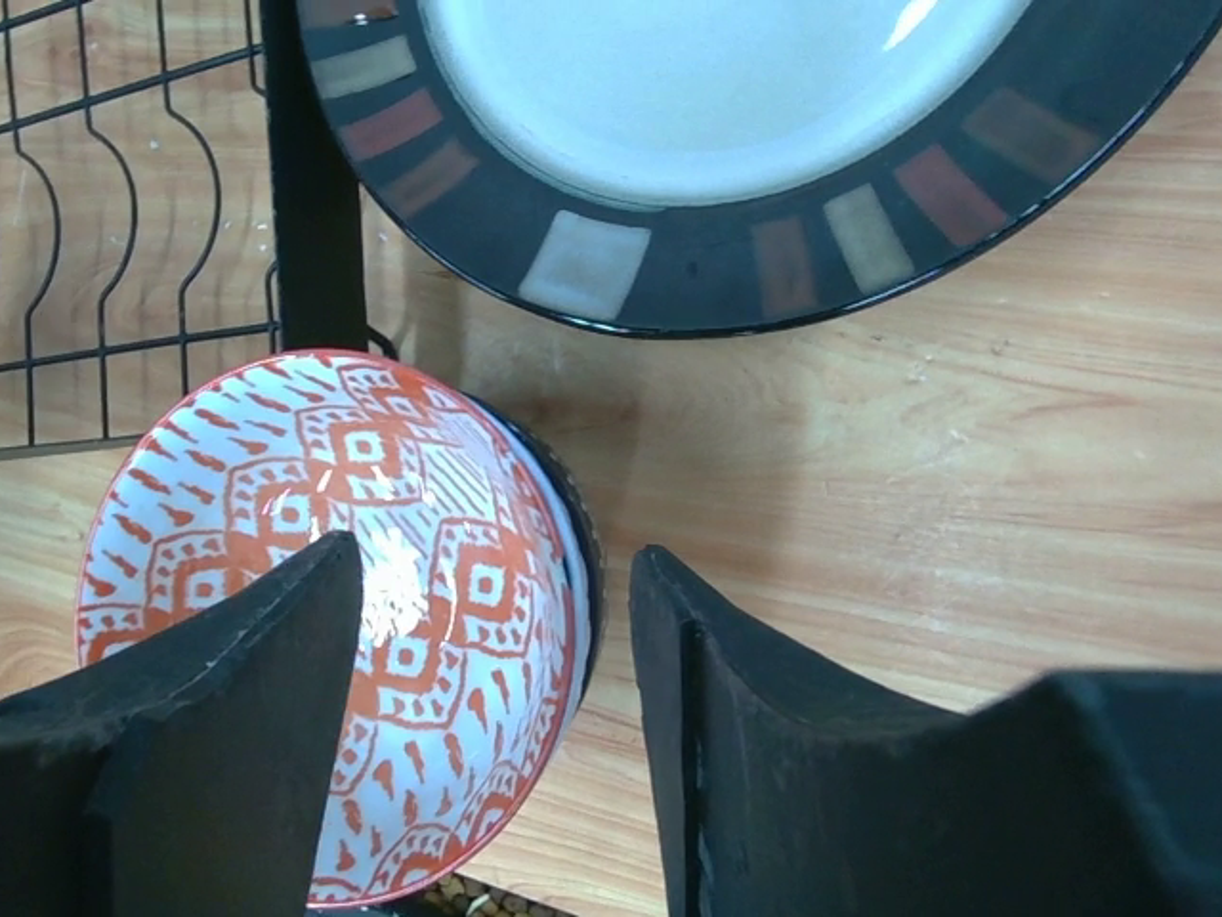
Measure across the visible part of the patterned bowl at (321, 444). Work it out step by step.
True span ≈ 11.2 cm
Edge pixels: (174, 411), (531, 785)
Span in the image = √((531 − 174)² + (785 − 411)²) = 517 px
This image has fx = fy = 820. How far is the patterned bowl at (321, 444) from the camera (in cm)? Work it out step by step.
Depth = focal length × true span / span in the image = 820 × 11.2 / 517 = 17.8 cm
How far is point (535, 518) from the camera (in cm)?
16.5
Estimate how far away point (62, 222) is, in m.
0.309
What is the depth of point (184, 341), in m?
0.278
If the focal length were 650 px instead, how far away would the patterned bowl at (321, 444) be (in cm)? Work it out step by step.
Depth = focal length × true span / span in the image = 650 × 11.2 / 517 = 14.1 cm
